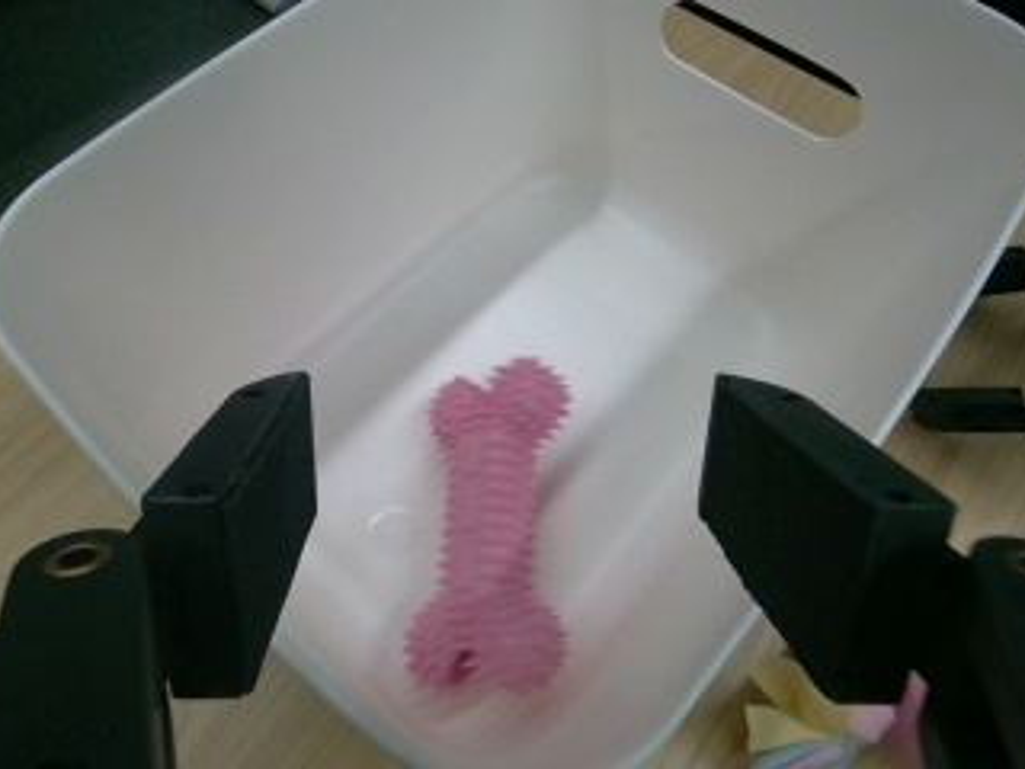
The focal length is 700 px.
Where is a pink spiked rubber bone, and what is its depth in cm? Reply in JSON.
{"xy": [485, 632], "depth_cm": 24.0}
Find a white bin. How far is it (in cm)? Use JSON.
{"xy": [443, 187], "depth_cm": 31.1}
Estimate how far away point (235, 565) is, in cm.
7.0
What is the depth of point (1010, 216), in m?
0.166
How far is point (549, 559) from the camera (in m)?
0.272
